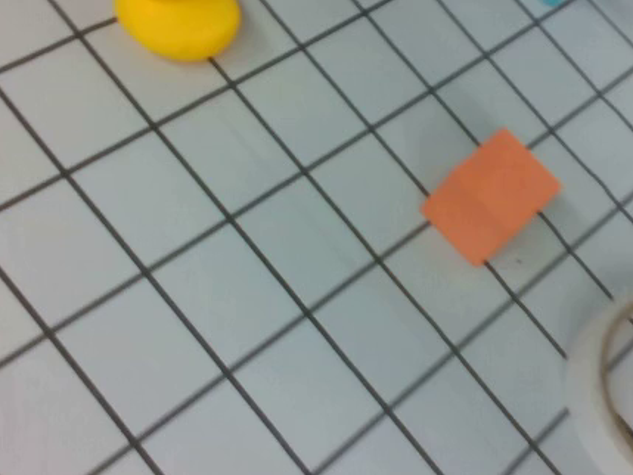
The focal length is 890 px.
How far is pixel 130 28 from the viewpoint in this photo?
0.361 m

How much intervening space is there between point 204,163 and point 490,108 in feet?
0.464

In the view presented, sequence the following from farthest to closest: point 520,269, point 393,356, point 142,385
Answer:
point 520,269 → point 393,356 → point 142,385

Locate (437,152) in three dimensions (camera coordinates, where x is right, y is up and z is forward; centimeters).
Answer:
(5.4, 3.8, 39.3)

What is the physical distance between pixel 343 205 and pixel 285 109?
1.92 inches

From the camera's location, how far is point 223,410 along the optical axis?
31.8 centimetres

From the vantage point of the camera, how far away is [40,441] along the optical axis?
29.7 cm

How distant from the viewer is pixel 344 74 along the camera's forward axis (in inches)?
15.54

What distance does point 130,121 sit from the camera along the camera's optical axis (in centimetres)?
35.3

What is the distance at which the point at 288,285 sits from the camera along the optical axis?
0.345 meters

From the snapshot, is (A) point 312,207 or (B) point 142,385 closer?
(B) point 142,385

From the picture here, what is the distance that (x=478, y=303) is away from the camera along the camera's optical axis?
36.8 cm

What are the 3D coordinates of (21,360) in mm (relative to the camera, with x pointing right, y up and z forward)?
(-99, -41, 305)

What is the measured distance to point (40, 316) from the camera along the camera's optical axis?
31.3 centimetres

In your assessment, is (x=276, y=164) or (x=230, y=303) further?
(x=276, y=164)

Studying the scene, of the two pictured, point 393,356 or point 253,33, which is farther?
point 253,33

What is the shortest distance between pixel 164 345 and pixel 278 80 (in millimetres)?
128

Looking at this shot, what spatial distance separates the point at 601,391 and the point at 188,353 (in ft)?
0.527

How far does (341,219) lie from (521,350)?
0.302ft

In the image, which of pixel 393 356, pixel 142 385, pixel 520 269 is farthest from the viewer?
pixel 520 269

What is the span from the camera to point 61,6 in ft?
1.194

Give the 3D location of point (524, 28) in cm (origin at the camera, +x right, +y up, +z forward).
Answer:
(10.3, 10.4, 44.0)

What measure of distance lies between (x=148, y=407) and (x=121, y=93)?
12.6 cm
